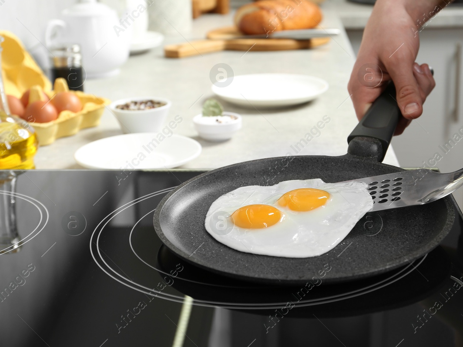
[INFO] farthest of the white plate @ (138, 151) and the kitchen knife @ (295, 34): the kitchen knife
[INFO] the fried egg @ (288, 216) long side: 5.5 in
